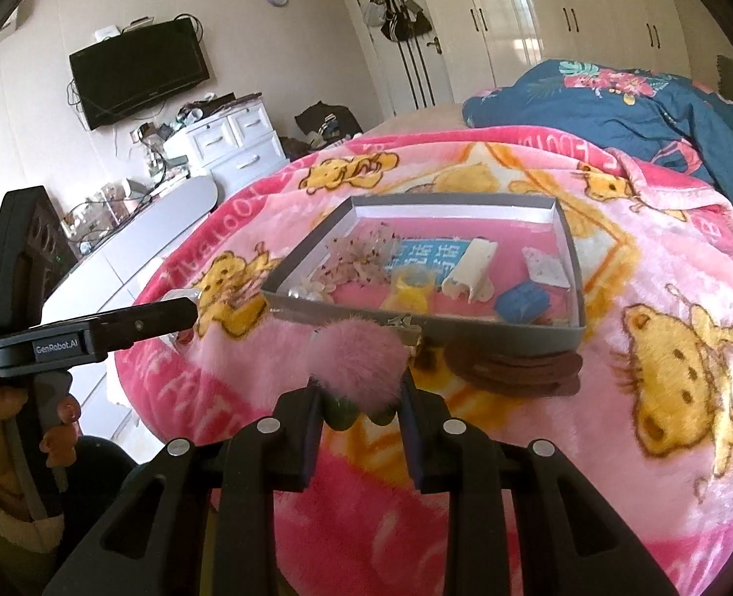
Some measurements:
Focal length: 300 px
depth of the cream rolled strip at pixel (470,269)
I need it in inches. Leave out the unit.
10

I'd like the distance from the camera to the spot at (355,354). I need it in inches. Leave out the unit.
4

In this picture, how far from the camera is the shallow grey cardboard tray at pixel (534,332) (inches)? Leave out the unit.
7

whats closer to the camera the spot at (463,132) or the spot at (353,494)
spot at (353,494)

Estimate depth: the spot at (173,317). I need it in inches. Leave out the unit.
6

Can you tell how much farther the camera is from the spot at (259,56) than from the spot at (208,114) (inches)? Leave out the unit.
14

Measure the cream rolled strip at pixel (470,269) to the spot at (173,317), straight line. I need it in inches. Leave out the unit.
9

